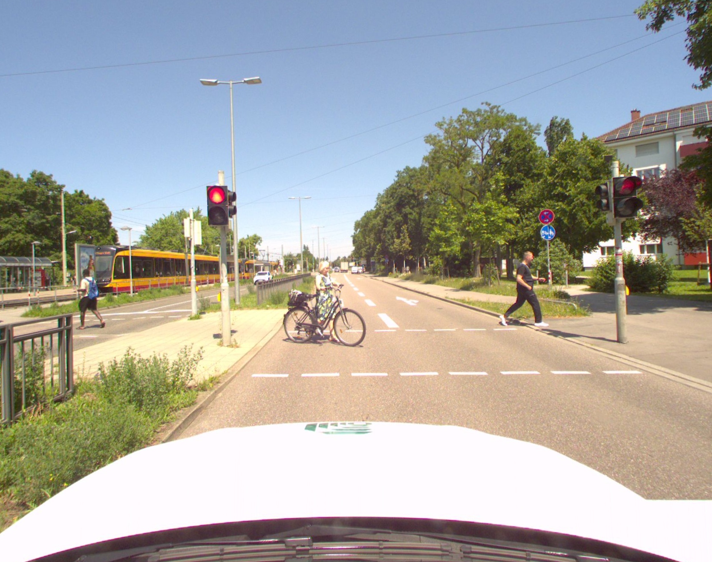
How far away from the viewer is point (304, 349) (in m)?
7.76

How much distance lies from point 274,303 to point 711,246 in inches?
749

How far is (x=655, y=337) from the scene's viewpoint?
324 inches

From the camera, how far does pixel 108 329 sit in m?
11.7

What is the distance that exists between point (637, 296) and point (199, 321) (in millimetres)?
15322

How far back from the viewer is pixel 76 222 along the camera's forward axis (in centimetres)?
6258

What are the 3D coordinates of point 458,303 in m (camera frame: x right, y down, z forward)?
(3.87, 0.86, 16.22)

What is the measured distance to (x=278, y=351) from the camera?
759 centimetres

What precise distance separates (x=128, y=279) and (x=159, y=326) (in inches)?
747

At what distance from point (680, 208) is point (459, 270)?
19.7m

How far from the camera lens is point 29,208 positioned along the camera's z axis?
49436 mm

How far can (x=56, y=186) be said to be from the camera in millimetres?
52736

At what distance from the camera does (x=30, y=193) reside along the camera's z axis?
165ft

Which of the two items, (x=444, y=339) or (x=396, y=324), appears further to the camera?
(x=396, y=324)

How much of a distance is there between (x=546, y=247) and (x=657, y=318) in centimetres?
1999

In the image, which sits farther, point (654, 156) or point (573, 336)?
point (654, 156)

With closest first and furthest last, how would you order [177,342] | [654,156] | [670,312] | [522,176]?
1. [177,342]
2. [670,312]
3. [522,176]
4. [654,156]

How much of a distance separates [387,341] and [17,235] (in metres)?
58.3

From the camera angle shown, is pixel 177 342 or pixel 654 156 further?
pixel 654 156

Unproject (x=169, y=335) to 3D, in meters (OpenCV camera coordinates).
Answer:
(-4.17, 1.19, 8.98)

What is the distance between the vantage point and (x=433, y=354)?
23.8 ft

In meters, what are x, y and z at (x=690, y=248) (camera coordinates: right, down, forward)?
(26.07, -2.61, 33.99)

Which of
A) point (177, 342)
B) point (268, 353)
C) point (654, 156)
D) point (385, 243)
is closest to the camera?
point (268, 353)
